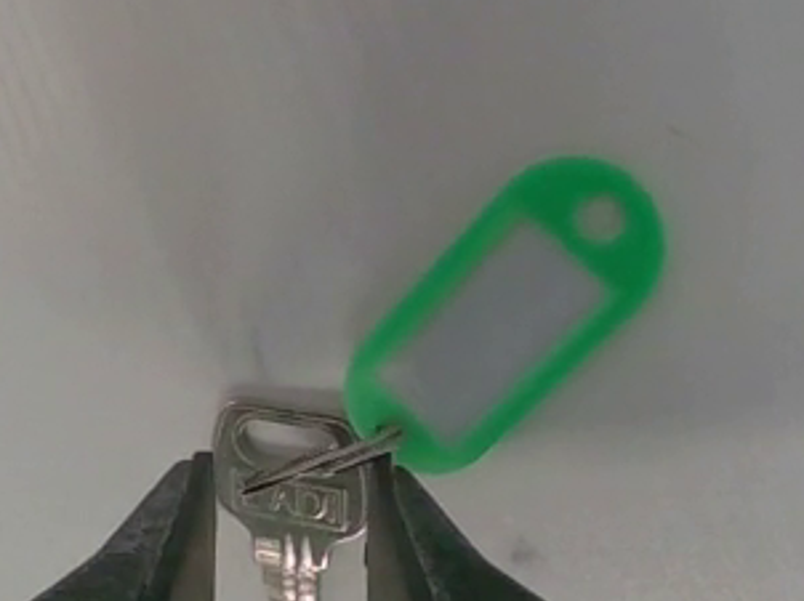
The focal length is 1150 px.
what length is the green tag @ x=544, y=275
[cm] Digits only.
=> 5
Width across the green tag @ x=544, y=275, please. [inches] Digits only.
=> 1
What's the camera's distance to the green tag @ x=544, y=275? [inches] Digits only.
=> 6
